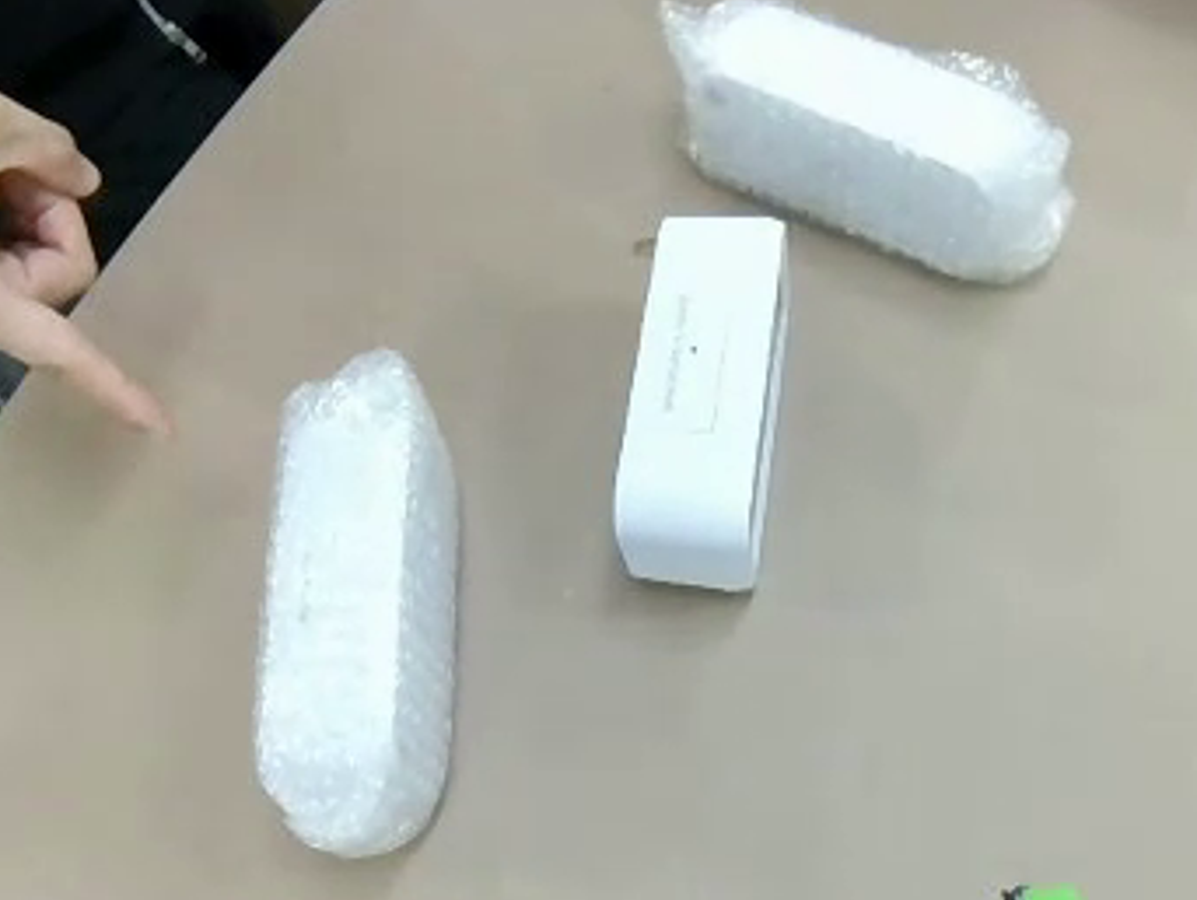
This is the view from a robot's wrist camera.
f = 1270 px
Q: Determine the length of the bare clock at (705, 393). (in mm) Use a full sentence.
A: Tip to tip, the bare clock at (705, 393) measures about 139 millimetres.
Q: Verify: width of the bare clock at (705, 393) > 23 millimetres?
A: yes
Q: Let me know the depth of the wrapped clock at (358, 607). (in mm) Use a full sentence.
A: From where the picture was taken, the wrapped clock at (358, 607) is about 417 millimetres away.
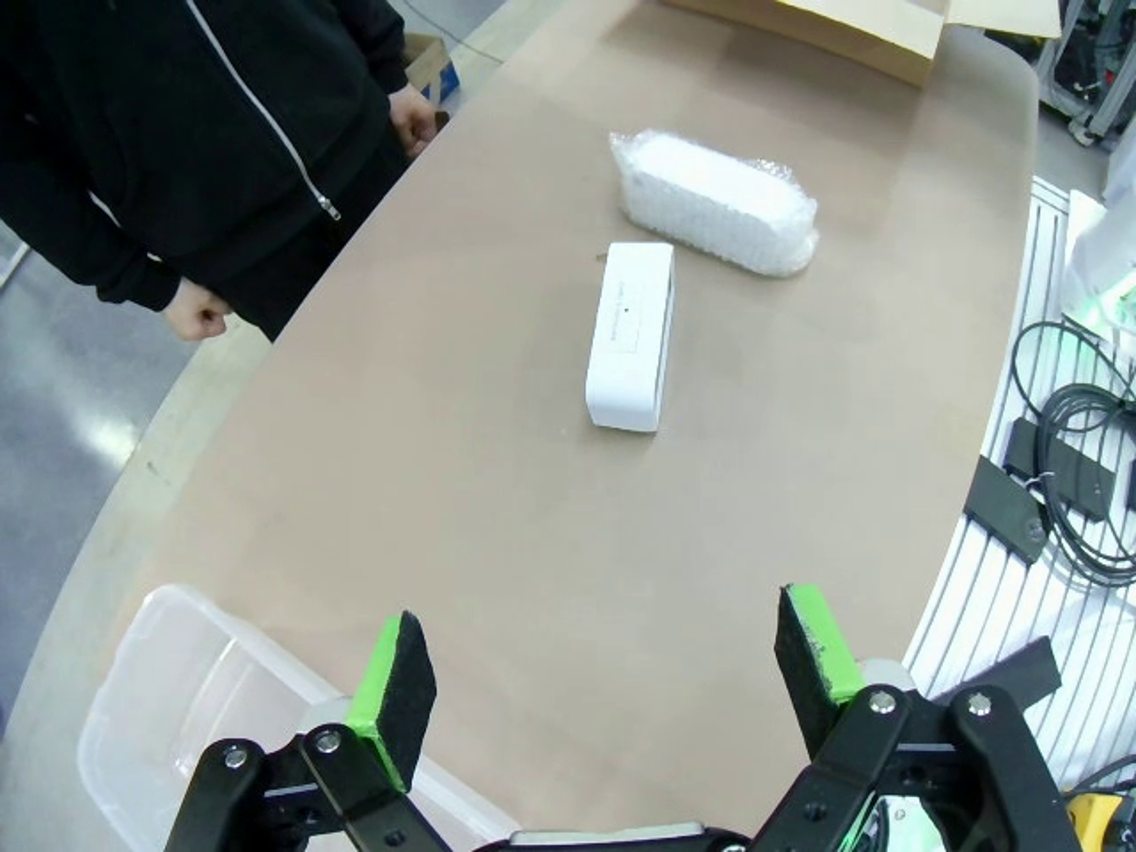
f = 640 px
Q: Let me know the depth of the bare clock. (in mm) Use a full sentence.
A: From where the picture was taken, the bare clock is about 437 millimetres away.
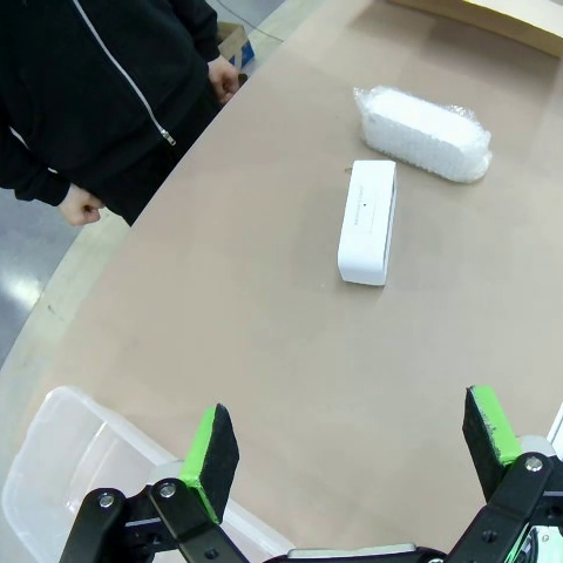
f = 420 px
Q: Let me know the depth of the clock. (in mm) Use a full sentence.
A: From where the picture was taken, the clock is about 438 millimetres away.
